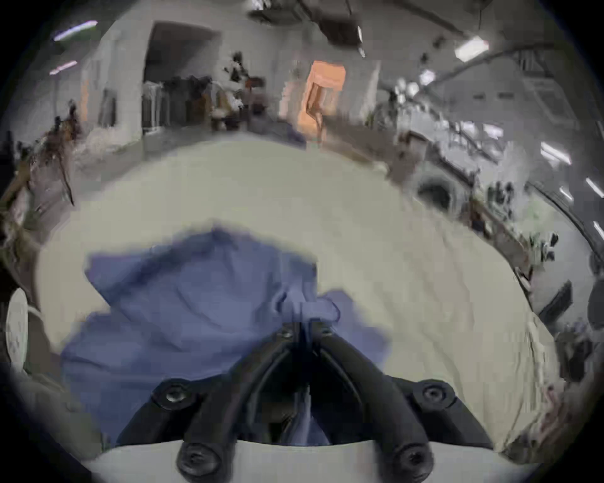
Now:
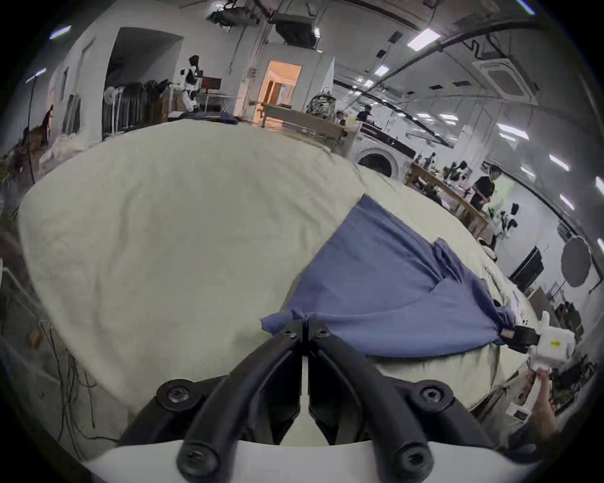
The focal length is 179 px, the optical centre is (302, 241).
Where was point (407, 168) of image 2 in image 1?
[465, 200]
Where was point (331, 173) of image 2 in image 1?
[420, 240]
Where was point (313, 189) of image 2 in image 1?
[417, 282]
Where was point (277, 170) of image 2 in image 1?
[382, 252]
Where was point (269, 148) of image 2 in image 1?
[357, 201]
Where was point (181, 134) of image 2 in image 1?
[249, 169]
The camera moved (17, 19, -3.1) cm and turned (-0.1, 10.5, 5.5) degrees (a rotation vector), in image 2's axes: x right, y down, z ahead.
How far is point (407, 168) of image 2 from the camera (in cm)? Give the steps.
Same point in image 1: (465, 200)
Lens distortion: too large to triangulate
Depth: about 139.1 cm
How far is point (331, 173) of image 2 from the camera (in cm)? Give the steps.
Same point in image 1: (420, 240)
Lens distortion: too large to triangulate
Depth: about 56.2 cm
